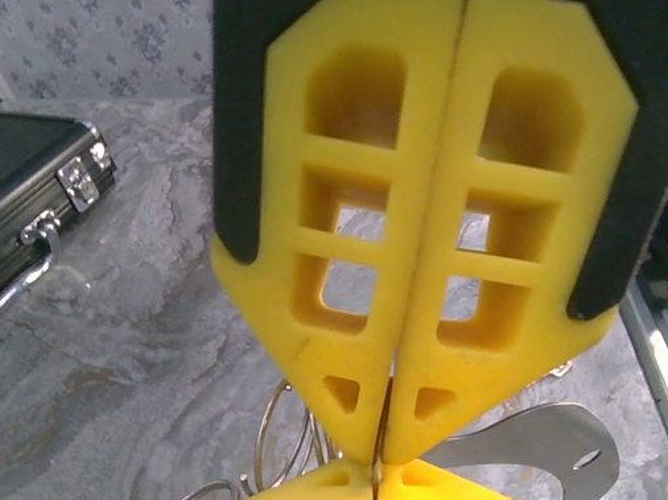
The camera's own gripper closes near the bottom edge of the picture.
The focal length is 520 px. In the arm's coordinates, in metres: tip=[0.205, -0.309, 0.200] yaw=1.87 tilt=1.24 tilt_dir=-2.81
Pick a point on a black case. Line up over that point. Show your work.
Black case: pixel (19, 177)
Where the gripper would land: (371, 484)
Error right in the image ≈ -0.273 m
Error up in the image ≈ 0.288 m
Image right, in the arm's axes = (cos(yaw), sin(yaw)) = (cos(1.87), sin(1.87)) = (-0.295, 0.956)
Image up, in the arm's axes = (-sin(yaw), cos(yaw)) = (-0.956, -0.295)
Move = error right × image right + error up × image up = -0.273 × (-0.295, 0.956) + 0.288 × (-0.956, -0.295) = (-0.195, -0.346) m
Target = tip + move = (0.205, -0.309) + (-0.195, -0.346) = (0.010, -0.655) m
Distance to move = √((-0.195)² + (-0.346)²) = 0.397 m
Lined up to begin with (within 0.02 m)? 0.397 ≥ 0.02, so no
